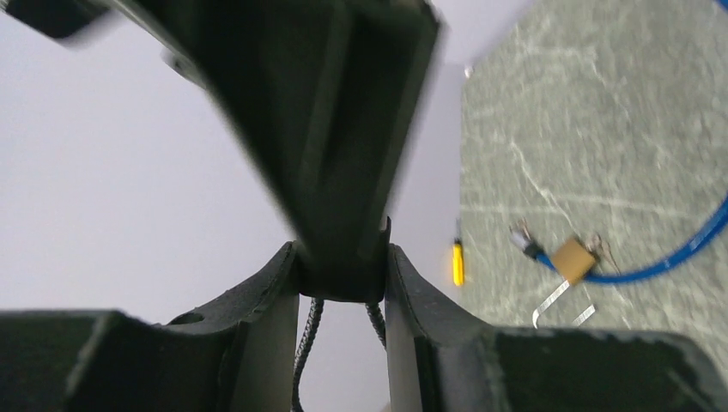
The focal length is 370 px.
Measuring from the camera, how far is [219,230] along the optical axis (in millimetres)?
681

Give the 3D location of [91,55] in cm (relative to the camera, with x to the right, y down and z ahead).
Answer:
(-49.5, -27.9, 66.7)

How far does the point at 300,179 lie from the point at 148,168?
674 millimetres

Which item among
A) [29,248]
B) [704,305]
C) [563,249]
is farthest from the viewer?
[29,248]

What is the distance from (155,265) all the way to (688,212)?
0.750m

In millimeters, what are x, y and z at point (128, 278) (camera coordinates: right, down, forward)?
(-400, 119, 626)

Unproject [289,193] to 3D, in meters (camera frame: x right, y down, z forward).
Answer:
(-0.021, -0.004, 0.107)

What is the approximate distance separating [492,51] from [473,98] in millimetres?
105

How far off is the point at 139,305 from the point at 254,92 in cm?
65.9

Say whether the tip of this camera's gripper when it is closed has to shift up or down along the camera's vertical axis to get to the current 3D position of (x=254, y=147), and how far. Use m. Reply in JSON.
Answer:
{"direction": "up", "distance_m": 0.034}

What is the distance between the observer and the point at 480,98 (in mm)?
831

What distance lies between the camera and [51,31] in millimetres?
143

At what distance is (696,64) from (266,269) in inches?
19.83

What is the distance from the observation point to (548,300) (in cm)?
54.7

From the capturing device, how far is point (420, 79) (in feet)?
0.314

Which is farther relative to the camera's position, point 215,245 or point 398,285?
point 215,245

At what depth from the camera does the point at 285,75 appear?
99mm

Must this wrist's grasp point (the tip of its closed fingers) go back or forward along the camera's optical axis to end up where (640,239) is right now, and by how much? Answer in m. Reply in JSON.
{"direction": "forward", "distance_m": 0.273}

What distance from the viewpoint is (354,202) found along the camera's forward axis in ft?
0.359

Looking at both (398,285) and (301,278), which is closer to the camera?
(398,285)

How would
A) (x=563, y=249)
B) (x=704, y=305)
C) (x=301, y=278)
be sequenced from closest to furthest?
(x=301, y=278), (x=704, y=305), (x=563, y=249)

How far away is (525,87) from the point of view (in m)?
0.673

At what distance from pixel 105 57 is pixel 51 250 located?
14.03 inches

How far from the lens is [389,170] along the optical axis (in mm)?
106

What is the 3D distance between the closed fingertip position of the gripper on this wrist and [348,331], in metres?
0.622

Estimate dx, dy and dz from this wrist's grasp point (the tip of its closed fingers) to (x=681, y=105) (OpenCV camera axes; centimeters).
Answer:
(35.2, -13.0, 24.9)

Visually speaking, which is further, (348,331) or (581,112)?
(348,331)
